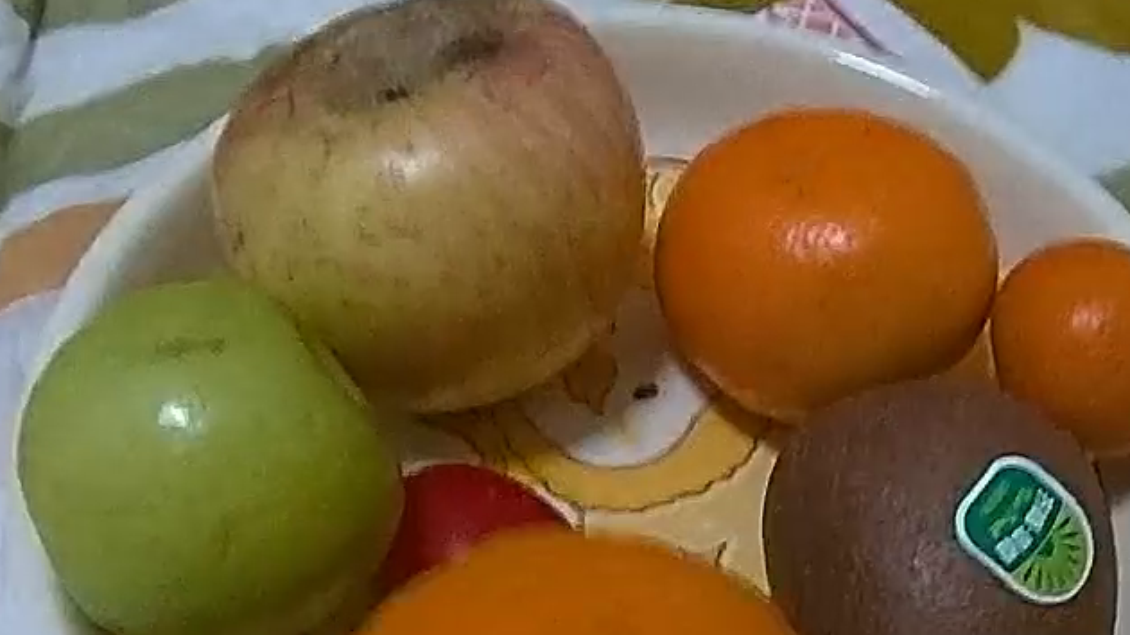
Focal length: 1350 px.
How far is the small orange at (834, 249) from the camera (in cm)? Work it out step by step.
Physical span ≈ 5.8 cm
Opposite edges: (660, 307), (982, 201)
Apparent span = √((982 − 660)² + (307 − 201)²) = 339 px
Distance from the camera = focal length × physical span / apparent span = 1350 × 5.8 / 339 = 23.1 cm
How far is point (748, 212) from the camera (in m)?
0.216
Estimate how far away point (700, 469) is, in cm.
23.2
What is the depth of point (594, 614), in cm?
13.3
